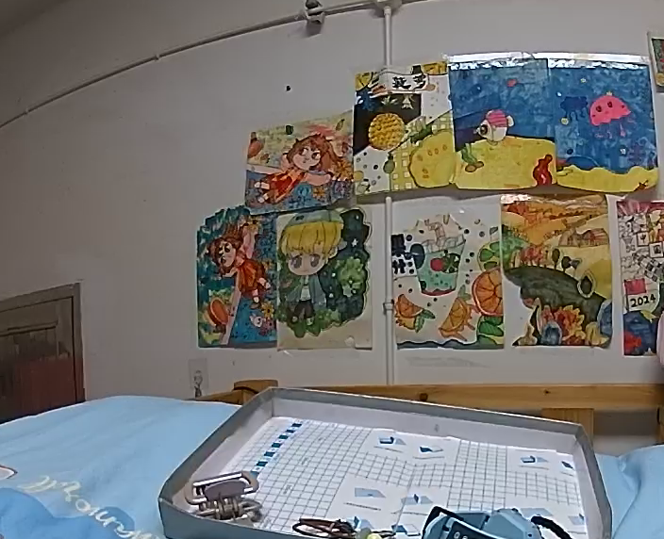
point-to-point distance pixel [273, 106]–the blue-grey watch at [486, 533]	4.6 ft
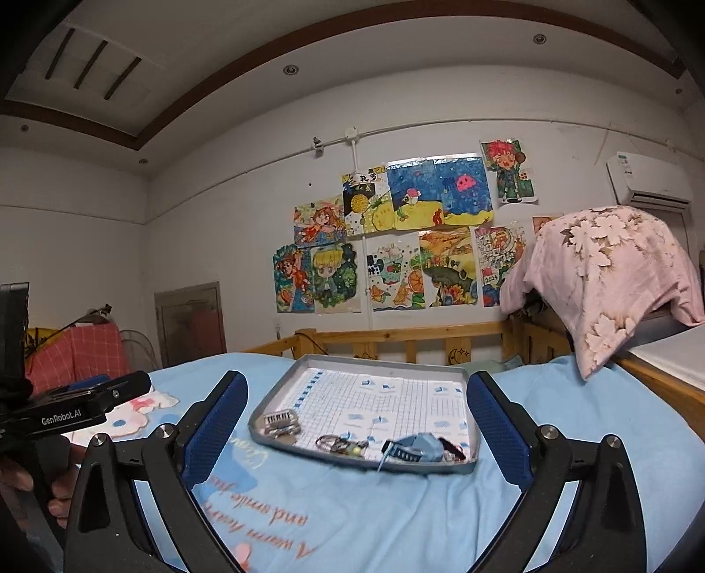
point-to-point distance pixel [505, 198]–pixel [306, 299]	3.8 ft
